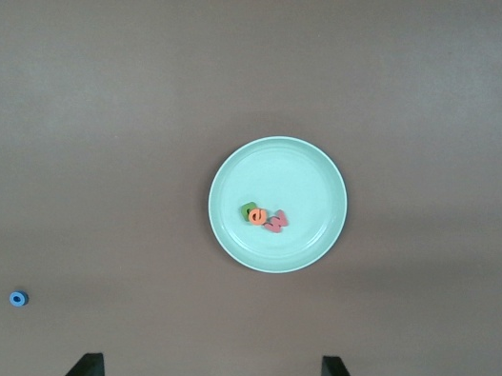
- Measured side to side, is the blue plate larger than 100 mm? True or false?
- True.
